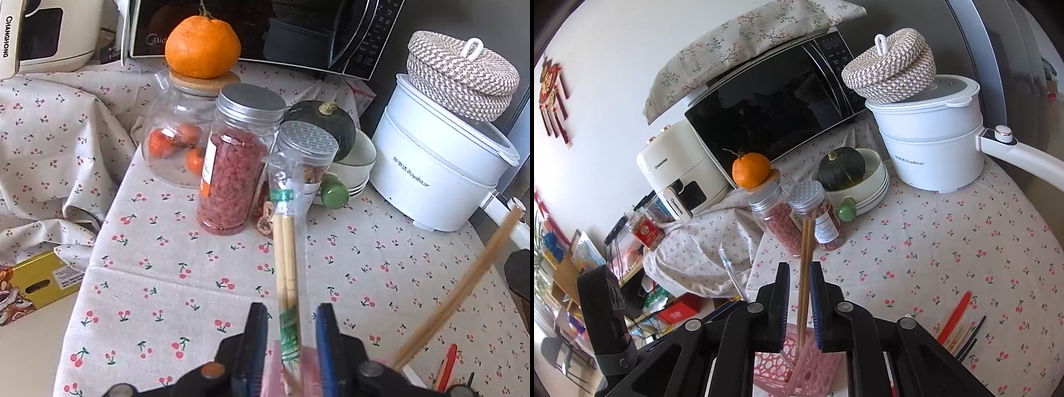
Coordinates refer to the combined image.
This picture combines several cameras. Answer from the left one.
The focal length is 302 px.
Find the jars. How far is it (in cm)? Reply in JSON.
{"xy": [236, 160], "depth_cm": 25.1}
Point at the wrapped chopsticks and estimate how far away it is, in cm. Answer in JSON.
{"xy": [288, 273], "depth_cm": 12.1}
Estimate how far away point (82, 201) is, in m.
0.39
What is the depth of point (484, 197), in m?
0.39
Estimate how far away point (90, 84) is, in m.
0.31
